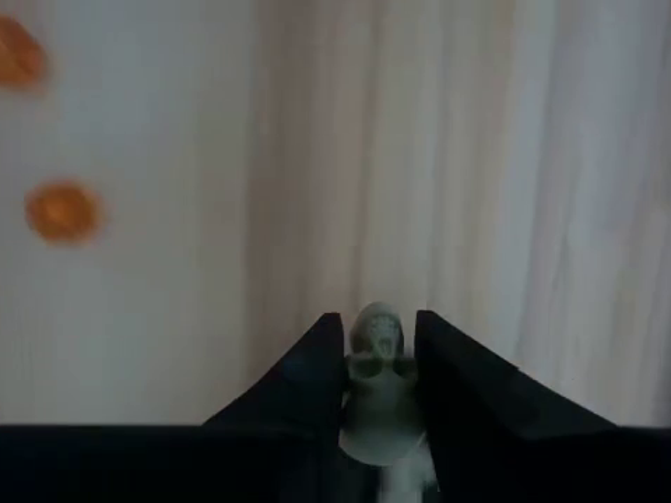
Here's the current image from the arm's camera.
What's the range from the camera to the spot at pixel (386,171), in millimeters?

Somewhere near 204 millimeters.

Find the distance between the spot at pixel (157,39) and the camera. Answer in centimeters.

I'd say 16.5 centimeters.

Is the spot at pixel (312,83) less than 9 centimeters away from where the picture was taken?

No

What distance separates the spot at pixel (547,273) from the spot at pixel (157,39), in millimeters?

Roughly 215 millimeters.

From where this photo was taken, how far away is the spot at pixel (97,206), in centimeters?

That's 17.0 centimeters.

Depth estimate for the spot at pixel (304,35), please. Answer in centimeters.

It's about 18.1 centimeters away.

